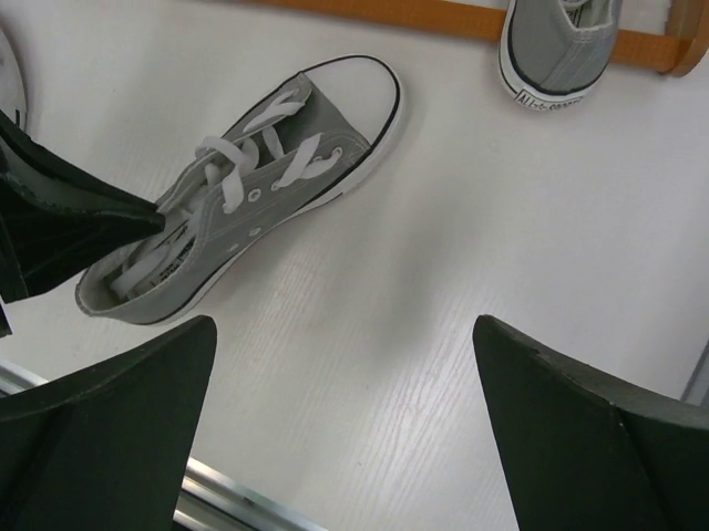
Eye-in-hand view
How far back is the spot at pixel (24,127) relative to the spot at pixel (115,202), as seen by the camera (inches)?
5.0 in

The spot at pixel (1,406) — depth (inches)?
3.0 in

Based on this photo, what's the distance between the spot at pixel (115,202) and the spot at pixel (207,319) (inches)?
4.6 in

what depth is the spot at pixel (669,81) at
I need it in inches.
12.2 in

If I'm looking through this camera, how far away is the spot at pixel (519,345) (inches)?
4.5 in

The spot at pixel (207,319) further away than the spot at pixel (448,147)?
nope

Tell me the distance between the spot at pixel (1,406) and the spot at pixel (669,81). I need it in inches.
15.9 in

